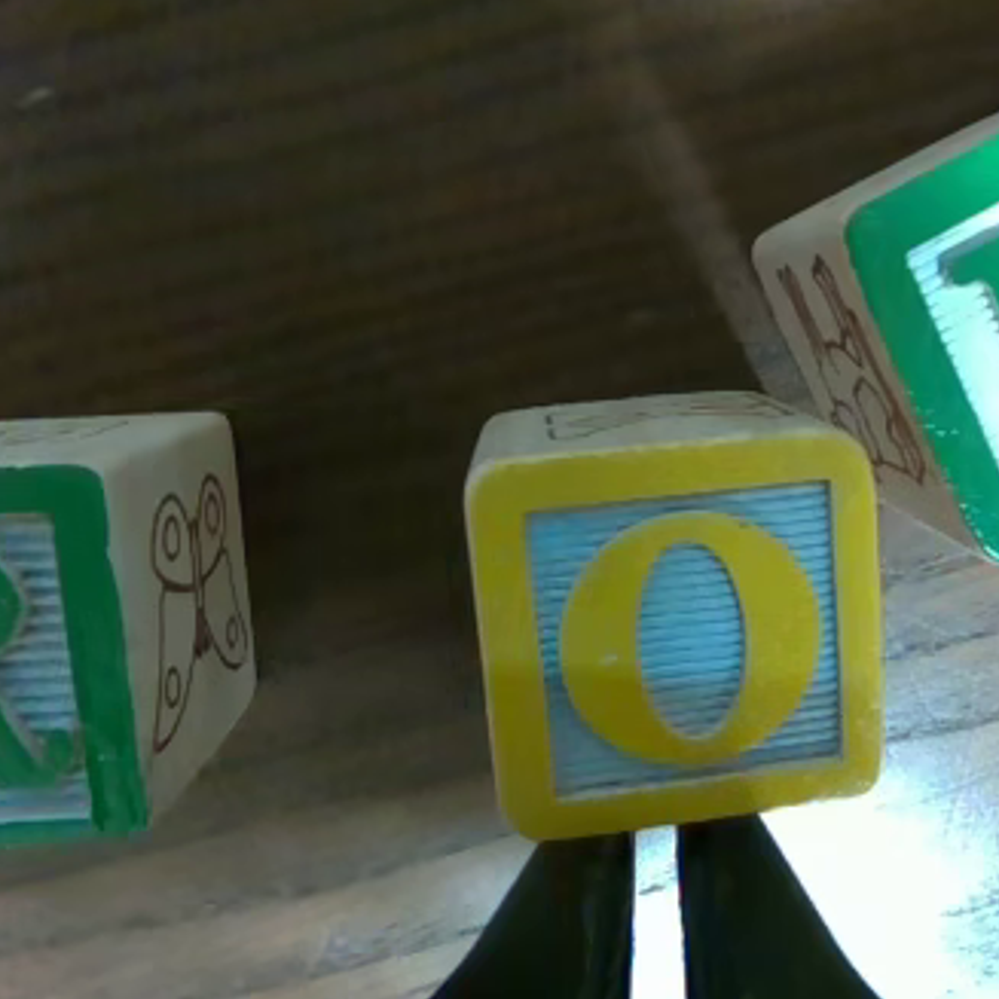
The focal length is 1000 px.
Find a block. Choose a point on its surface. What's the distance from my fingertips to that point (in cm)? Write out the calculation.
Where the fingertips would meet: pixel (637, 830), depth ≈ 9.5 cm
Block: pixel (673, 511), depth ≈ 7.2 cm
Forward = object depth - fingertip depth = 7.2 - 9.5 = -2.3 cm
Right of the fingertips ≈ 0.3 cm
Down from the fingertips ≈ -3.1 cm
Straight-line distance = √(forward² + right² + down²) = √((-2.3)² + 0.3² + (-3.1)²) = 3.9 cm
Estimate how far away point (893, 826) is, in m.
0.113
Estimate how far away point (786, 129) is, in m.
0.098
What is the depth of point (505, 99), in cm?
9.4
